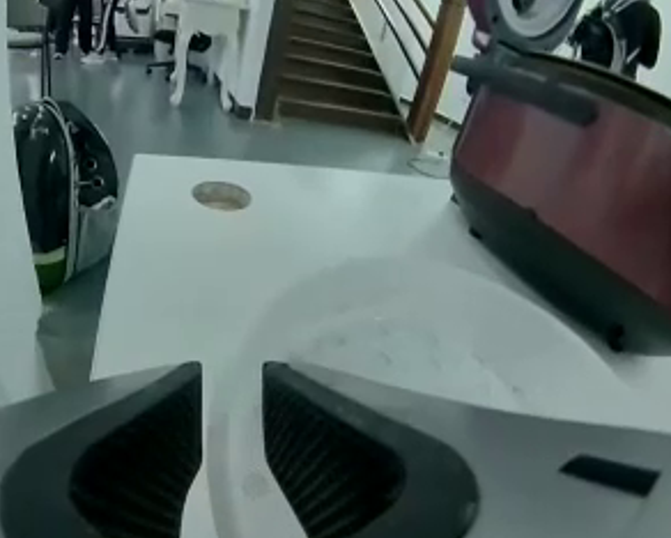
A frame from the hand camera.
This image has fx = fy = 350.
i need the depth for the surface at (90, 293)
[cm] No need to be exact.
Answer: 69 centimetres
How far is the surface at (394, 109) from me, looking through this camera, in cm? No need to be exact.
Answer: 291 centimetres
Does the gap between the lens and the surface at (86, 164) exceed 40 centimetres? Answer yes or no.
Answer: yes
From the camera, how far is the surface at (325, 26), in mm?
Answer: 2877 millimetres
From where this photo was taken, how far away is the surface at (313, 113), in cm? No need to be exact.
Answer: 253 centimetres
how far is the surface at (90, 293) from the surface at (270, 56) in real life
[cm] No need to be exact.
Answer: 191 centimetres
